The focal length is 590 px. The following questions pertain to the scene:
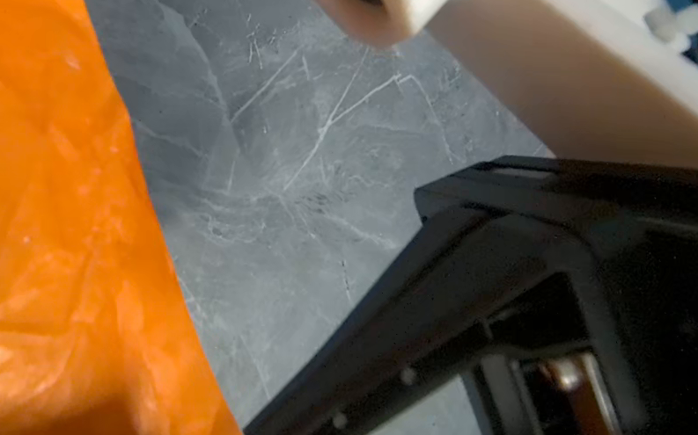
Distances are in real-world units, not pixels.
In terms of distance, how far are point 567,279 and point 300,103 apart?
0.625ft

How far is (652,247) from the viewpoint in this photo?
114 mm

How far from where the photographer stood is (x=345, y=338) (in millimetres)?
128

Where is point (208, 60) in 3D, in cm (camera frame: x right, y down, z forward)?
(-5.7, -6.0, 23.3)

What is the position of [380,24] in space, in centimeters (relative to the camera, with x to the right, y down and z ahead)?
(0.5, -3.1, 10.5)

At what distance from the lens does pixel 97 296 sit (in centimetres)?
8.8

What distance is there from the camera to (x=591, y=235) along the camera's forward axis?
0.359ft

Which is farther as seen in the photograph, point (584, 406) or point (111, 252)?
point (584, 406)

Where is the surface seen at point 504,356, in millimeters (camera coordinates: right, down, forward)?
(24, 21, 117)

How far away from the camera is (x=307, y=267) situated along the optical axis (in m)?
0.269

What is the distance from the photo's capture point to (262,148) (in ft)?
0.836

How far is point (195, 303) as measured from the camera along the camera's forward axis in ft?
0.691

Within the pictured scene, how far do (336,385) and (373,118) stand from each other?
0.232 m

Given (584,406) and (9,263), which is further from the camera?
(584,406)

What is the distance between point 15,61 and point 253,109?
0.589 feet

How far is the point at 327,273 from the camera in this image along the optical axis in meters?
0.281

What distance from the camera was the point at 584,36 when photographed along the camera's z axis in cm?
10.5

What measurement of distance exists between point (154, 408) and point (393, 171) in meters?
0.258
